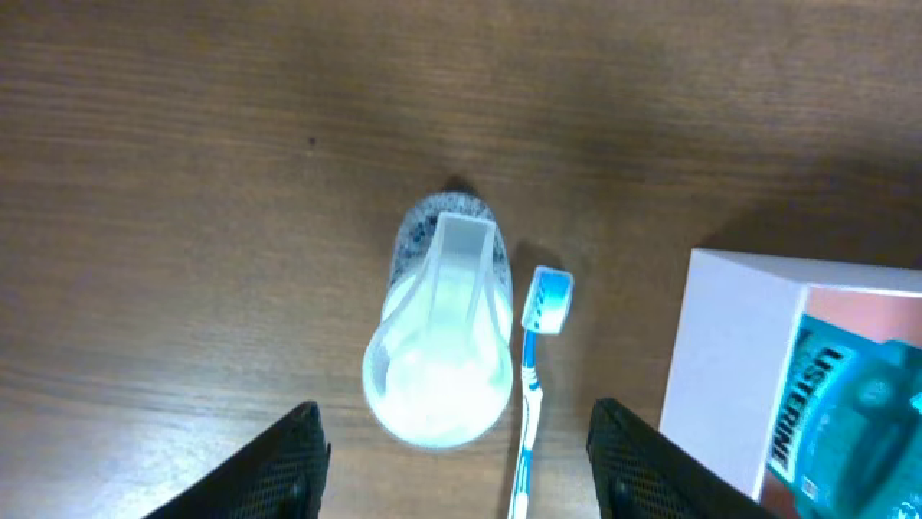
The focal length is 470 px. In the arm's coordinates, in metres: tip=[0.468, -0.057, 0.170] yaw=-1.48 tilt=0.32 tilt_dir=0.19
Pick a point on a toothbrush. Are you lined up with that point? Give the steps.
Toothbrush: at (549, 297)
Where the gripper would land: (471, 276)
Error right in the image ~ 0.043 m
Error up in the image ~ -0.010 m
Image right, in the arm's axes = (cos(yaw), sin(yaw)) = (cos(-1.48), sin(-1.48)) = (0.091, -0.996)
Image up, in the arm's axes = (-sin(yaw), cos(yaw)) = (0.996, 0.091)
Move = error right * image right + error up * image up = 0.043 * (0.091, -0.996) + (-0.010) * (0.996, 0.091) = (-0.006, -0.044) m
Target = tip + move = (0.468, -0.057) + (-0.006, -0.044) = (0.462, -0.101) m
Length of the move = sqrt((-0.006)**2 + (-0.044)**2) = 0.044 m
Lined up (within 0.02 m)? 0.044 >= 0.02, so no
